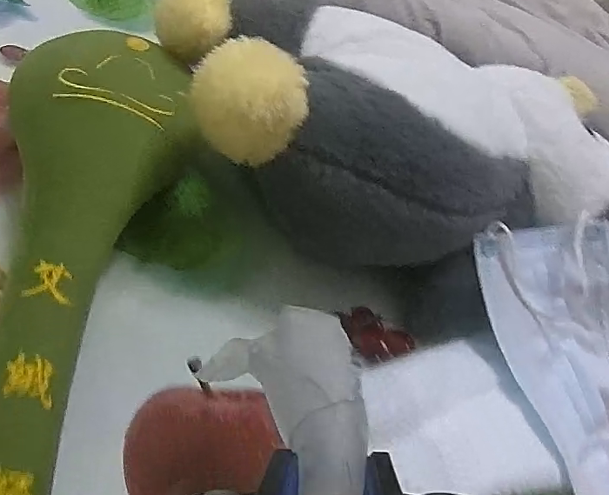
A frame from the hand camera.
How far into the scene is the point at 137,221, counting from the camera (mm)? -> The depth is 295 millimeters.
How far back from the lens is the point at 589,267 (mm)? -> It's 335 millimeters away.
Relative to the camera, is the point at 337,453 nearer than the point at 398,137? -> yes
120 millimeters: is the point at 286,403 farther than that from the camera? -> yes
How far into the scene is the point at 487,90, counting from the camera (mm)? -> That's 336 millimeters.
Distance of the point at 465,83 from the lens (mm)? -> It's roughly 320 millimeters from the lens.
